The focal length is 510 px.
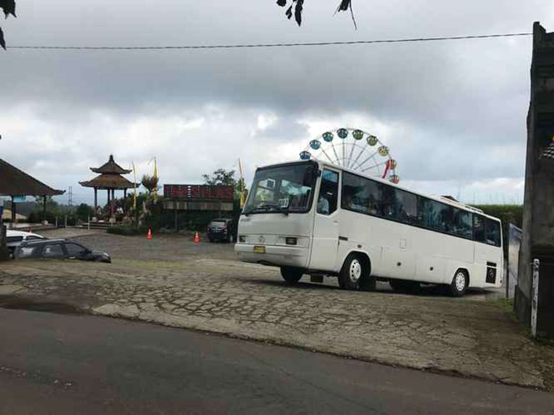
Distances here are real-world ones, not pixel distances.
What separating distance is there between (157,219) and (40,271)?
3283cm

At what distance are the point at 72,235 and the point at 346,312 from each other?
35531 millimetres

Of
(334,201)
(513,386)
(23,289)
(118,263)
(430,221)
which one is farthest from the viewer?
(118,263)

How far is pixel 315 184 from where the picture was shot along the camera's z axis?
11.0m

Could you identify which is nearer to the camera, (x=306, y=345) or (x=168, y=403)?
(x=168, y=403)

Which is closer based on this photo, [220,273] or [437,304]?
[437,304]

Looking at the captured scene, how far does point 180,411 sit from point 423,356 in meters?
3.12

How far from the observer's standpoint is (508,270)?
43.4 feet

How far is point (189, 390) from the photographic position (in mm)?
4676

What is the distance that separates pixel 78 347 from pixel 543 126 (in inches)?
272

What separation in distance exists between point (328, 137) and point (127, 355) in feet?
112

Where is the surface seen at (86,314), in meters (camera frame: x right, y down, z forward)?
(-2.99, 1.68, 7.91)

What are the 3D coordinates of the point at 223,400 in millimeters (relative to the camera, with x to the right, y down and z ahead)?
(-472, 1708, 4469)

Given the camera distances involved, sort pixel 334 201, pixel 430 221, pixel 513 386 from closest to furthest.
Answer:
pixel 513 386 → pixel 334 201 → pixel 430 221

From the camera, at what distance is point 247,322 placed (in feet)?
23.9

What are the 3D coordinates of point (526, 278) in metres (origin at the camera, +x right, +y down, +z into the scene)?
(3.68, 1.05, 7.46)

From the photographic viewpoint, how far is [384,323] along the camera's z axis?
735 cm

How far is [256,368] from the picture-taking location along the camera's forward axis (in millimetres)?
5422

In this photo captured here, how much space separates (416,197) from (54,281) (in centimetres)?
949

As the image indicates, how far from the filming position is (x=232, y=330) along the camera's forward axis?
6922 millimetres

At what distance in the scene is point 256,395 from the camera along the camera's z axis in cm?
462

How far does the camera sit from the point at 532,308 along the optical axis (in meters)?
6.79

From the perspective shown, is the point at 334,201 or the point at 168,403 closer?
the point at 168,403
